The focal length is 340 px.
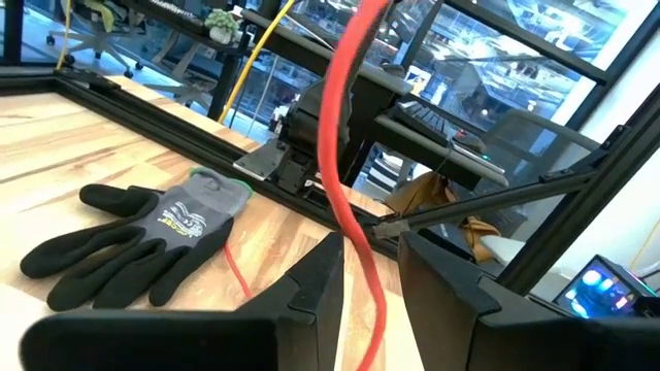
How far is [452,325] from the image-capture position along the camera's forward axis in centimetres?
6.6

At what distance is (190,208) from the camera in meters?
0.359

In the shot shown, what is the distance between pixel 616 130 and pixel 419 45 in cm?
298.7

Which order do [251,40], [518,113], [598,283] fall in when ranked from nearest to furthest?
[251,40] < [518,113] < [598,283]

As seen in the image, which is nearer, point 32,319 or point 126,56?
point 32,319

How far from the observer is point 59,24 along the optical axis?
118.18 inches

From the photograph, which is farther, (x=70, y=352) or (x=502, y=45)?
(x=502, y=45)

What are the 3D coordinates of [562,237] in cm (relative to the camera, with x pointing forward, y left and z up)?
(44.1, -30.6, -6.5)

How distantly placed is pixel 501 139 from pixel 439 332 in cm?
126.5

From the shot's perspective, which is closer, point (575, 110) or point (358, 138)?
point (358, 138)

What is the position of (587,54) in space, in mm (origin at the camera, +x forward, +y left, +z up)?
(2802, -2155, 1145)

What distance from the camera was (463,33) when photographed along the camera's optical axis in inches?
117.61

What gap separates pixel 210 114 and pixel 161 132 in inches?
66.18

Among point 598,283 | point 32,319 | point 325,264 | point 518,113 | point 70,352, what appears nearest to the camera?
point 70,352

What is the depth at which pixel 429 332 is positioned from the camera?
0.078 m

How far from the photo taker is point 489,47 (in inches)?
117.81

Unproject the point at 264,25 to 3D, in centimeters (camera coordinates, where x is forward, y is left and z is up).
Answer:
(82.9, 17.1, 40.9)

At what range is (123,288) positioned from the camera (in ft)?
0.809

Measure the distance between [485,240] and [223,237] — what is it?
69.6cm

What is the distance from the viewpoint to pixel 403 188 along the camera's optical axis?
1330mm

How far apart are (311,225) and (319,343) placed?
41.2 centimetres

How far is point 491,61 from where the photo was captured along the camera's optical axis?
302.5 centimetres

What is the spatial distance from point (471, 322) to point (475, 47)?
3.468 meters
